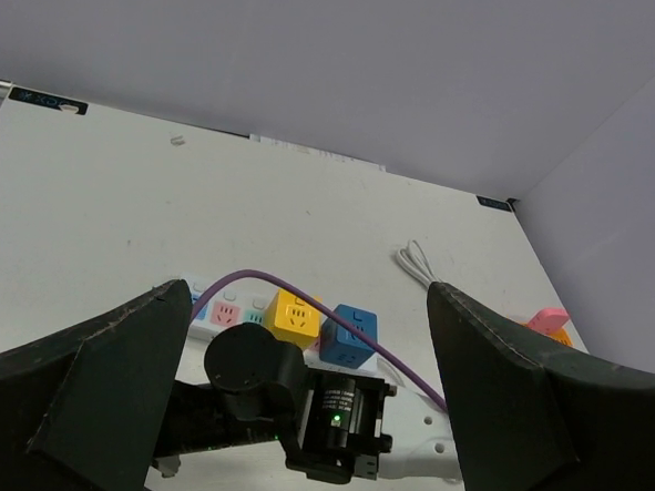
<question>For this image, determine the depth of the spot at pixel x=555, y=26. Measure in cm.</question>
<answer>78.6</answer>
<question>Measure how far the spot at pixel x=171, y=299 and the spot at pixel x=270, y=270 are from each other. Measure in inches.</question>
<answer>21.9</answer>
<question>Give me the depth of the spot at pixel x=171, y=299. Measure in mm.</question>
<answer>134</answer>
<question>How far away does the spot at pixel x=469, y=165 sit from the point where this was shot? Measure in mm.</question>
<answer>1046</answer>
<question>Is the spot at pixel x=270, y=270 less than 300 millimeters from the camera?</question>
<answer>No</answer>
